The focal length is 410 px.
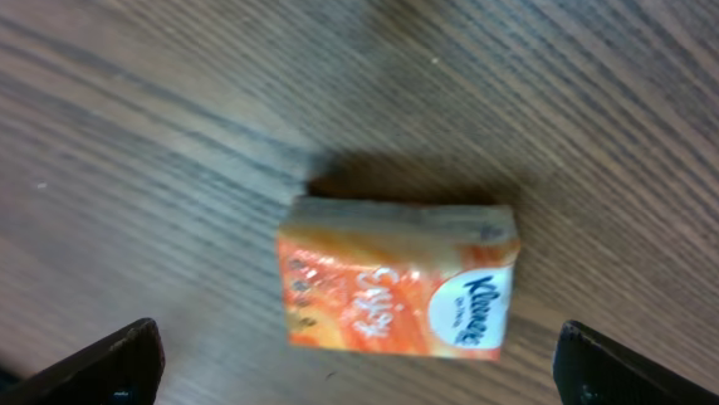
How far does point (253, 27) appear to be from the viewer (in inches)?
5.05

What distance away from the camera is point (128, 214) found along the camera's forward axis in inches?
6.48

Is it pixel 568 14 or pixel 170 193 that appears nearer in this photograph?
pixel 568 14

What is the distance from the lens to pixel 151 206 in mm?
162

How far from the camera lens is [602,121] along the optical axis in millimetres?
128

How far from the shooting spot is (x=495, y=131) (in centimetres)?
13.3

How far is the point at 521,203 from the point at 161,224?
139 millimetres

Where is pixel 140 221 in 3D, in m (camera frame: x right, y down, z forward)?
(-0.090, 0.008, 0.165)

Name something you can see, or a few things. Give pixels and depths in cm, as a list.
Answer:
- orange Kleenex tissue pack [399, 282]: 12.1 cm

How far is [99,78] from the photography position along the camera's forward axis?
0.465ft

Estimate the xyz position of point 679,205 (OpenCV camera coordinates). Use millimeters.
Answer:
(107, 1, 136)

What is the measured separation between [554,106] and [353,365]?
0.13 m

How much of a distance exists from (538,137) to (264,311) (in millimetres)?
129

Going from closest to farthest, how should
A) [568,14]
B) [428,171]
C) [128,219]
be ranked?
1. [568,14]
2. [428,171]
3. [128,219]

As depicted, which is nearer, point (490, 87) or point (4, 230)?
point (490, 87)

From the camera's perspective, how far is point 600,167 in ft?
0.44

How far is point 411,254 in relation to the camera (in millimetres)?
119

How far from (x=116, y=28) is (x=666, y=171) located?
18.8 cm
